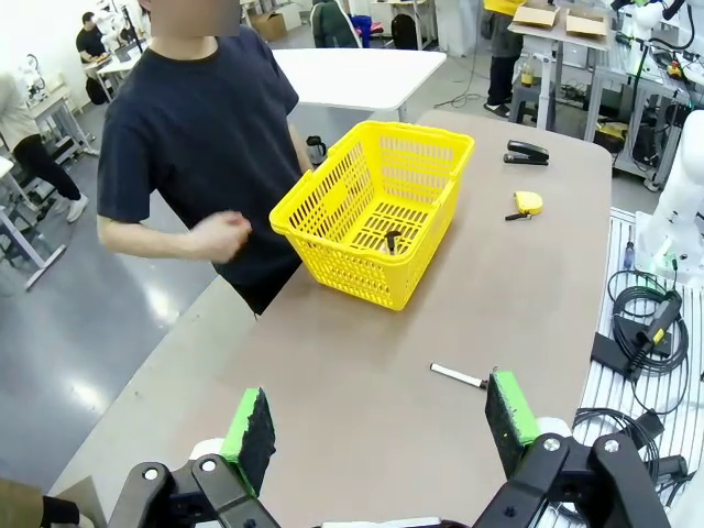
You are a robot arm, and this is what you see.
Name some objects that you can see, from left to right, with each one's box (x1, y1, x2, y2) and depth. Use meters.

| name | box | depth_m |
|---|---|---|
| black backpack | [86, 77, 108, 106] | 4.429 |
| cardboard box | [251, 12, 287, 42] | 4.687 |
| yellow plastic basket | [270, 121, 474, 310] | 0.877 |
| black backpack | [392, 13, 418, 50] | 3.838 |
| black stapler | [504, 140, 549, 166] | 0.922 |
| yellow tape measure | [515, 191, 543, 216] | 0.816 |
| cardboard box | [566, 8, 608, 37] | 1.725 |

